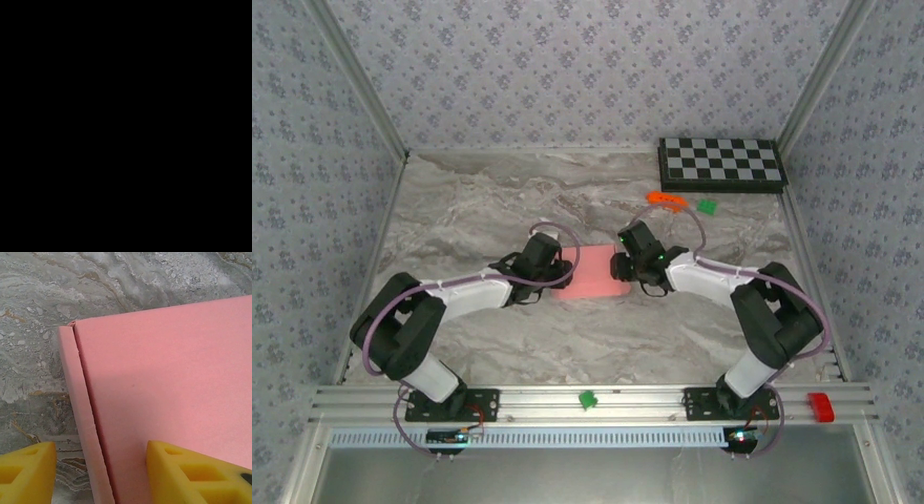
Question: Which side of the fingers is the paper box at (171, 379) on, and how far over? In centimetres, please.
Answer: For the paper box at (171, 379): 3.5cm right.

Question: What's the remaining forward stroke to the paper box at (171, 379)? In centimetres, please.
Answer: 2.6cm from the fingertips.

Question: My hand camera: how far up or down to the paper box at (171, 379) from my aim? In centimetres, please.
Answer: Roughly 2.3cm up.

